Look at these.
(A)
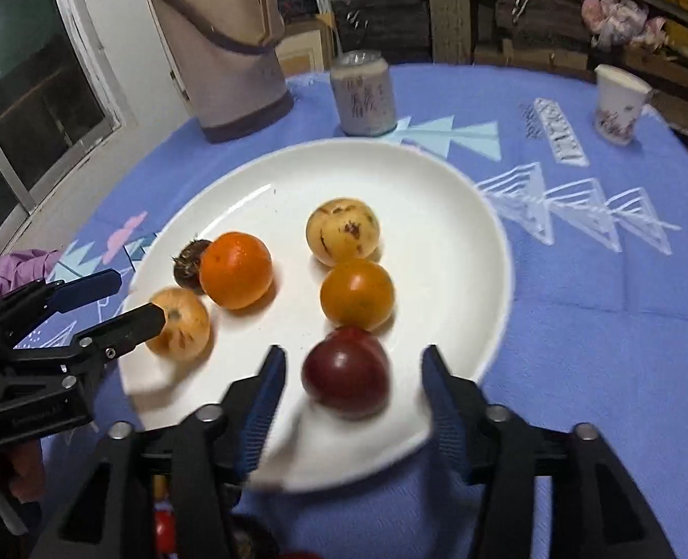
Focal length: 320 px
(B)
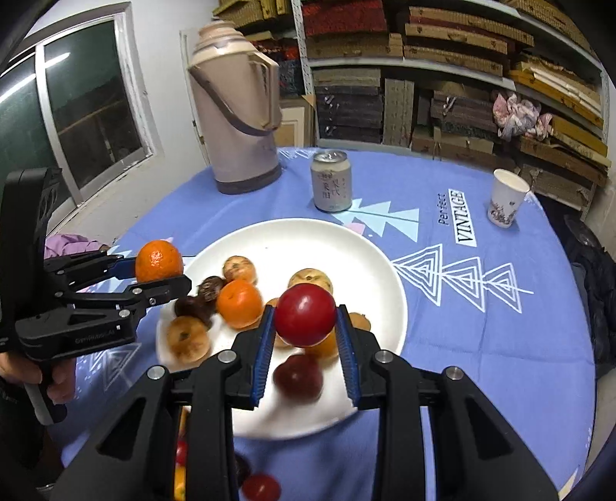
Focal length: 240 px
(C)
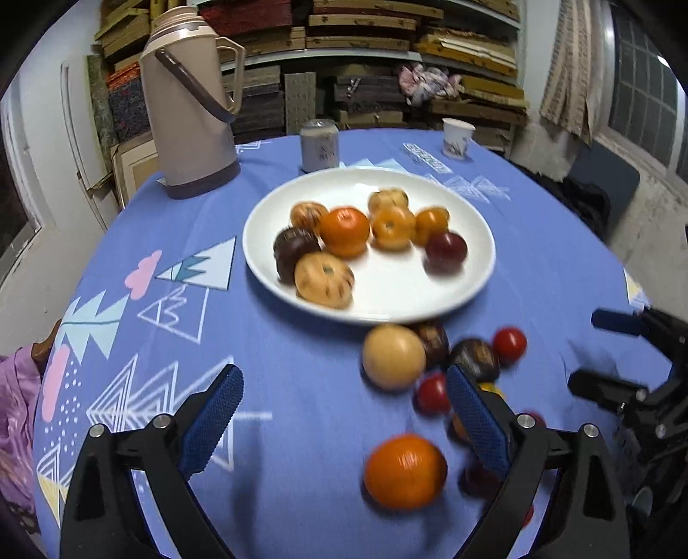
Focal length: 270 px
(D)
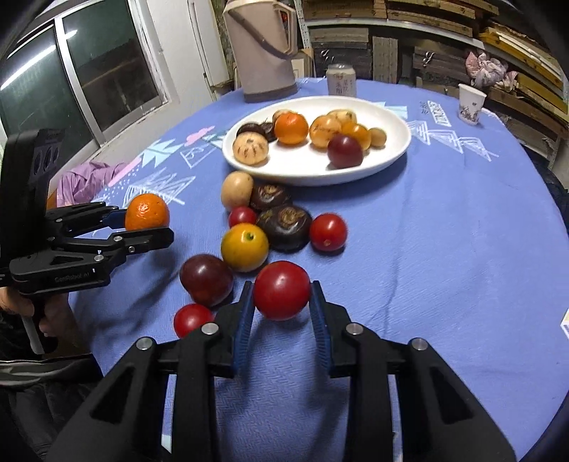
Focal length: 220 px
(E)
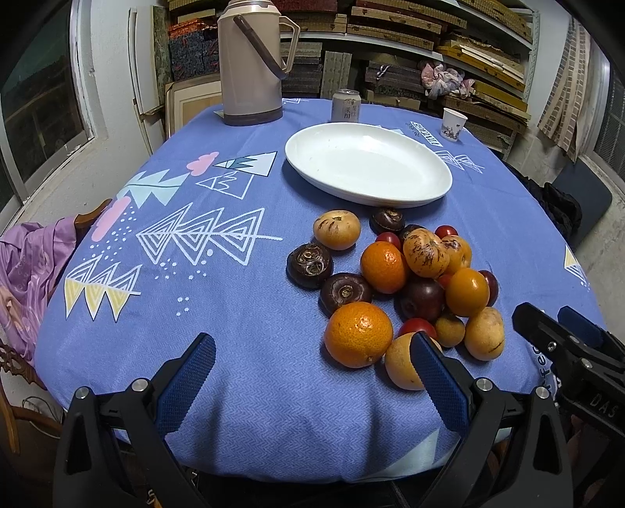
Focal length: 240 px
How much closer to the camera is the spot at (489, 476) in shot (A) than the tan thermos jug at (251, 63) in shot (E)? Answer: 31.8 cm.
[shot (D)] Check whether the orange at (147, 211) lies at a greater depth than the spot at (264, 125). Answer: No.
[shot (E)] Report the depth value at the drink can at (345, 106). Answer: Around 43.6 cm.
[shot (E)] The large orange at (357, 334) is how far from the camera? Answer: Around 14.3 cm.
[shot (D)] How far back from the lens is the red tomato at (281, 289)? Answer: Around 10.7 cm.
